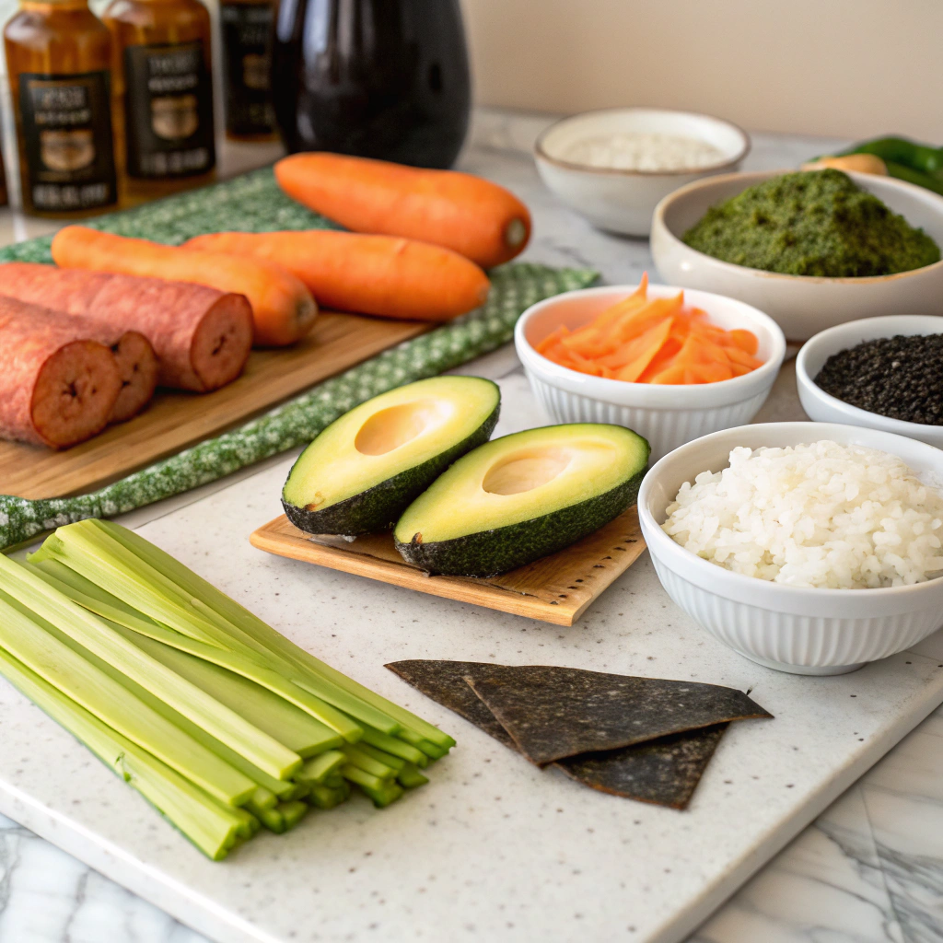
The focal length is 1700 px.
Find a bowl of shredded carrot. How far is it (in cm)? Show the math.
Location: (651, 359)
Edges: (517, 350), (777, 368)
Apparent size = sqrt((777 - 517)^2 + (368 - 350)^2) = 261 px
Actual size ≈ 11.8 cm
Depth = focal length * actual size / apparent size = 1700 * 11.8 / 261 = 76.9 cm
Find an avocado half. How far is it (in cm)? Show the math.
Location: (523, 498)
Edges: (397, 549), (648, 447)
Apparent size = sqrt((648 - 397)^2 + (549 - 447)^2) = 271 px
Actual size ≈ 10.7 cm
Depth = focal length * actual size / apparent size = 1700 * 10.7 / 271 = 67.1 cm
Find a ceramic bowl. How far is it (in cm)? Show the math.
Location: (646, 398)
Edges: (518, 355), (771, 385)
Apparent size = sqrt((771 - 518)^2 + (385 - 355)^2) = 255 px
Actual size ≈ 11.3 cm
Depth = focal length * actual size / apparent size = 1700 * 11.3 / 255 = 75.3 cm
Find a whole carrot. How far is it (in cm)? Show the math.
Location: (366, 272)
Edges: (185, 243), (484, 295)
Apparent size = sqrt((484 - 185)^2 + (295 - 243)^2) = 303 px
Actual size ≈ 16.9 cm
Depth = focal length * actual size / apparent size = 1700 * 16.9 / 303 = 94.8 cm
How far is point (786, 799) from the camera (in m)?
0.591
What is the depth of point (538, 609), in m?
0.655
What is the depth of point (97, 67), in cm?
100.0
